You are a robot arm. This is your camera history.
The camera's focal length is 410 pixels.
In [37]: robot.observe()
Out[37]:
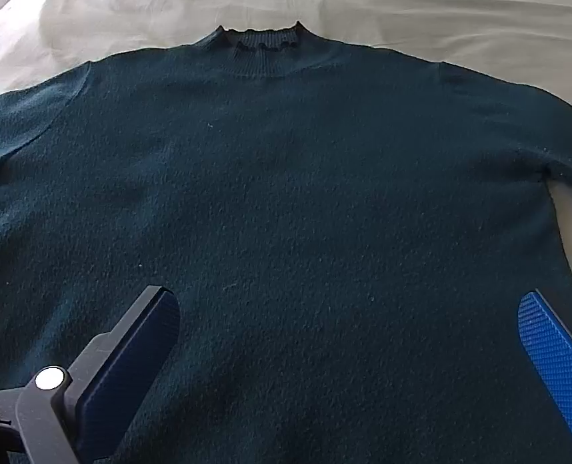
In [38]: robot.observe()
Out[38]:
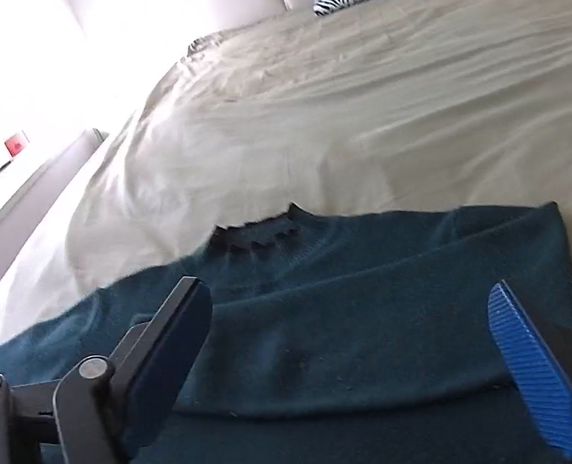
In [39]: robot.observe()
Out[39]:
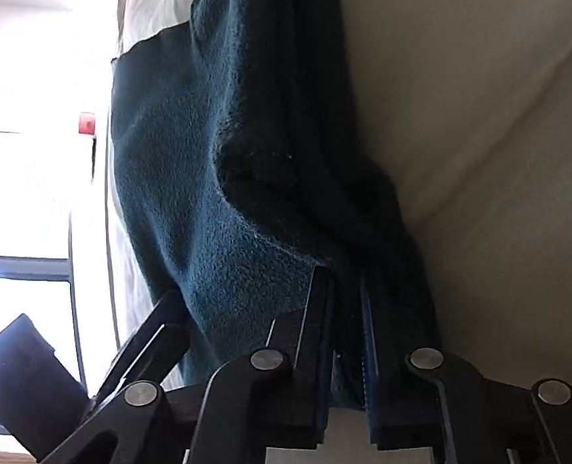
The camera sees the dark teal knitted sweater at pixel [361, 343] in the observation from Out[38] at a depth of 29 cm.
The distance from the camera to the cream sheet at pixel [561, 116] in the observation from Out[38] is 37 cm.
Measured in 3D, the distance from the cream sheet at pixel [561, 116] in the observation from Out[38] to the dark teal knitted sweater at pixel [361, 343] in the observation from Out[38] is 33 cm.
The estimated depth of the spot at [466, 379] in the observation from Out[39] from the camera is 8 cm.
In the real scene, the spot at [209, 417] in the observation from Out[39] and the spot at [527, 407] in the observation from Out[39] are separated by 6 cm, point to point.
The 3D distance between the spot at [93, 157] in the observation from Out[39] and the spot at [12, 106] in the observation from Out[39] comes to 62 cm.
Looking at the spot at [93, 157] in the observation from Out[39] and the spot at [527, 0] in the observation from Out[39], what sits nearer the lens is the spot at [527, 0] in the observation from Out[39].
